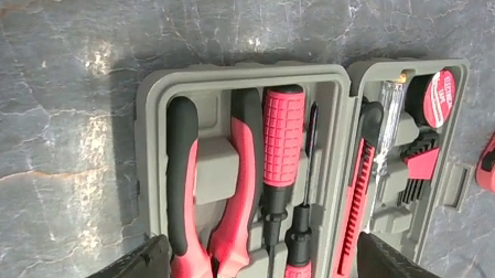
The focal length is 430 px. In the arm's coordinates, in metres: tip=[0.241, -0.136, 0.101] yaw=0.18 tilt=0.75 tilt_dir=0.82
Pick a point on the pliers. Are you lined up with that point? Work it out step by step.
Pliers: pixel (208, 271)
Where the gripper would land if it went straight down: (174, 182)
Gap right in the picture ≈ 0.017 m
Gap up in the picture ≈ -0.060 m
Picture right, in the arm's axes = (cos(yaw), sin(yaw)) = (cos(0.18), sin(0.18)) = (0.984, 0.179)
Picture up, in the arm's axes = (-sin(yaw), cos(yaw)) = (-0.179, 0.984)
Move = gap right * picture right + gap up * picture up = 0.017 * (0.984, 0.179) + (-0.060) * (-0.179, 0.984) = (0.027, -0.056) m
Target = tip + move = (0.241, -0.136) + (0.027, -0.056) = (0.268, -0.192) m
Length of the move = sqrt(0.027^2 + (-0.056)^2) = 0.062 m
Lined up (within 0.02 m)? 0.062 >= 0.02, so no
